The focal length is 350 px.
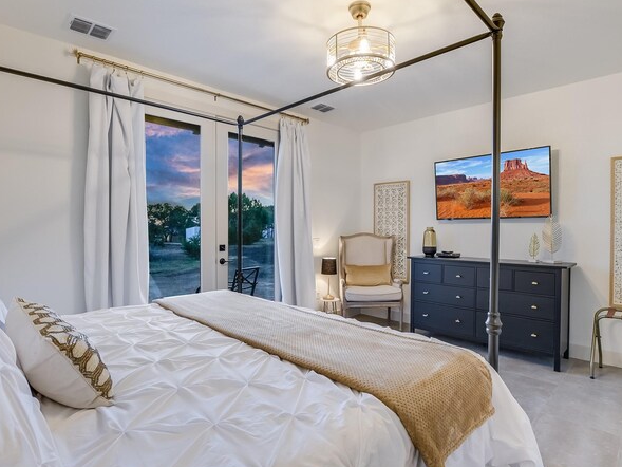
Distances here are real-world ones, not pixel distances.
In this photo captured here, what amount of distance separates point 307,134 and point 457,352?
351cm

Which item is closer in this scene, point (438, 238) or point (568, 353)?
point (568, 353)

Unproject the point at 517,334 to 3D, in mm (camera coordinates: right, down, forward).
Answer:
(1959, 953, 3323)

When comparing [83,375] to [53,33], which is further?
[53,33]

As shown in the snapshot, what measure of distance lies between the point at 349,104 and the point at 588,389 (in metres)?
3.42

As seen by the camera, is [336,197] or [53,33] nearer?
[53,33]

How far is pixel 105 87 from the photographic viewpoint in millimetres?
2768

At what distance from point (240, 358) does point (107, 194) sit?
2.03 m

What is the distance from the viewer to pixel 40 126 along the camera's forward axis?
2591mm

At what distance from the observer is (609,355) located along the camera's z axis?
3241 mm

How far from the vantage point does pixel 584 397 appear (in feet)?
8.56

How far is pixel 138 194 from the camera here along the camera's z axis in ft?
9.73

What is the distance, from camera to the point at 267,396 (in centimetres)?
114

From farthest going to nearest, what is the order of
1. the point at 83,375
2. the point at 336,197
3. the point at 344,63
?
the point at 336,197
the point at 344,63
the point at 83,375

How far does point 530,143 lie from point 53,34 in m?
4.38

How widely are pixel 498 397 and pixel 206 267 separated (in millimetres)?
2777

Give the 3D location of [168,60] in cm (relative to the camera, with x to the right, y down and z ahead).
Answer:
(-120, -145, 293)

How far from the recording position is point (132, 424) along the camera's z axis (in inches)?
38.5

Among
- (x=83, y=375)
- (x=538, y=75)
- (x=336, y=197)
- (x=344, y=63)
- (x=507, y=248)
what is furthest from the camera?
(x=336, y=197)

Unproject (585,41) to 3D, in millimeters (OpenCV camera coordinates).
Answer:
(2077, -1450, 2614)

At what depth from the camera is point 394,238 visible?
15.2 feet

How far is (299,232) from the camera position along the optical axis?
13.5 ft

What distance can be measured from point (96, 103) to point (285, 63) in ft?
5.03
